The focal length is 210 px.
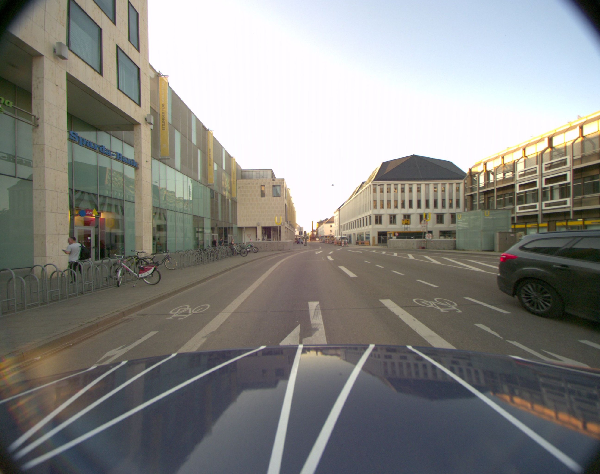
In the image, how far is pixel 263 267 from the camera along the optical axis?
12.3 metres

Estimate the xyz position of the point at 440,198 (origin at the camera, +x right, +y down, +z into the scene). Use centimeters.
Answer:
(2855, -842, 4325)

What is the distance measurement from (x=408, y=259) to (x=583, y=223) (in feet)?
72.5

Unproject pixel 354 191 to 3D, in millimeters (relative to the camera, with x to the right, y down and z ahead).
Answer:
(17446, -15544, 68926)

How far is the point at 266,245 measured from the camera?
86.4ft

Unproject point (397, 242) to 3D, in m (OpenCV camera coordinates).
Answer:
(13.38, 0.40, 29.30)

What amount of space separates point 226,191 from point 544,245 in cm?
3896

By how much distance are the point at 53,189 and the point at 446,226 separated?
5287 cm

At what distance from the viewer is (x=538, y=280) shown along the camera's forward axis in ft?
11.7

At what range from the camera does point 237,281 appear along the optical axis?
840 cm

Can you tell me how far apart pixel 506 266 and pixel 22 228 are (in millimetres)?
18845

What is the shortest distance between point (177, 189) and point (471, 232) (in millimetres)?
31488

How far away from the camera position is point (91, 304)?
565cm

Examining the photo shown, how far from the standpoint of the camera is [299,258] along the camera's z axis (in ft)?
53.7

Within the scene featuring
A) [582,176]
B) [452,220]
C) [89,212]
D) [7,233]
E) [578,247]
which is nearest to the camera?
[578,247]

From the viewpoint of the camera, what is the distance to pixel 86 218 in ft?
43.5

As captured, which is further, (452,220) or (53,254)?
(452,220)

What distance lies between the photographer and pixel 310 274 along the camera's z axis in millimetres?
9233

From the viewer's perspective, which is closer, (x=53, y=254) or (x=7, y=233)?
(x=53, y=254)

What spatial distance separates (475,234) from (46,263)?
30624mm

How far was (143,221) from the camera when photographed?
13805 millimetres

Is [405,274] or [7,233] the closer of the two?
[405,274]

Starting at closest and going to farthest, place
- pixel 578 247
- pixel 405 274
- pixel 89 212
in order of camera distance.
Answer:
1. pixel 578 247
2. pixel 405 274
3. pixel 89 212
